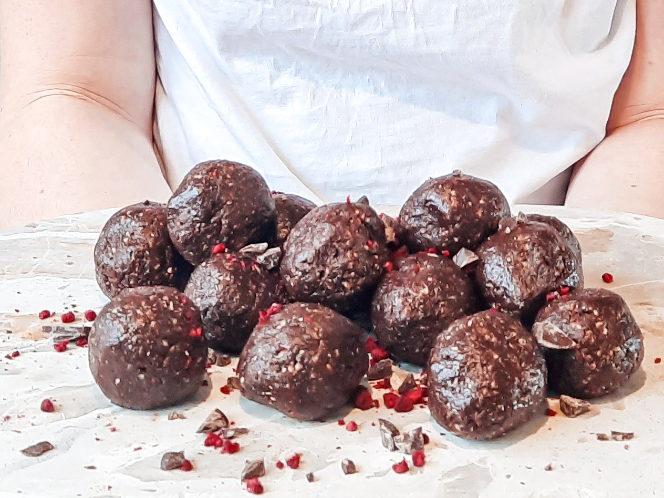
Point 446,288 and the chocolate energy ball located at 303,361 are 6 cm apart.
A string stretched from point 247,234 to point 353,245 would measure 5 cm.
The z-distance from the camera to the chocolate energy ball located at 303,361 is 46 cm.
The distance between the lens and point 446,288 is 50 cm.
